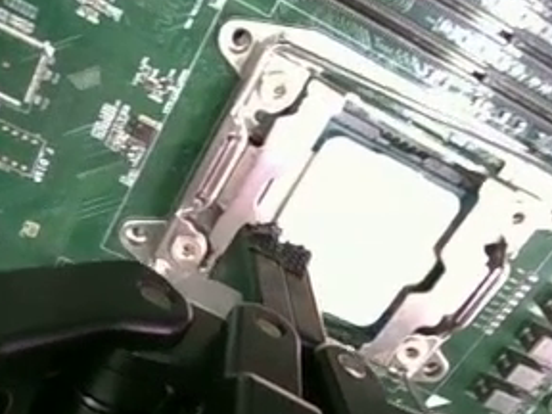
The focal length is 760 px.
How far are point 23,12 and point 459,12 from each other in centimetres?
9.7

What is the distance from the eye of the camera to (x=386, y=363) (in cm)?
21.5

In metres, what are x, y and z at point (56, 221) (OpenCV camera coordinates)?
(-0.057, 0.004, 0.194)

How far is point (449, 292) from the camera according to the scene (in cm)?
20.3

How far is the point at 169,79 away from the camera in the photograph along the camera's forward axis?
18.1cm

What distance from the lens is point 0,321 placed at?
0.09 metres

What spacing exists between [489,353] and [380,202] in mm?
65

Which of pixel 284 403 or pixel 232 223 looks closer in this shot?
pixel 284 403

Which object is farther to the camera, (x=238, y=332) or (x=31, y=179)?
(x=31, y=179)

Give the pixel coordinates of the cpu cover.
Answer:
(250, 152)

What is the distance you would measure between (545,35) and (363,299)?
0.07 m

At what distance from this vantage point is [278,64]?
177 millimetres

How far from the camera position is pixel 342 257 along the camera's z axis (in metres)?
0.20

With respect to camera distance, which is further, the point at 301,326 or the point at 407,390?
the point at 407,390

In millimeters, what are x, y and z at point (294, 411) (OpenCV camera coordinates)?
(2, 26, 96)

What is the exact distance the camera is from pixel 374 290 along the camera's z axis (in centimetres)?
20.0

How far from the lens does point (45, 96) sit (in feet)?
0.59

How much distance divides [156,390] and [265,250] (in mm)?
52
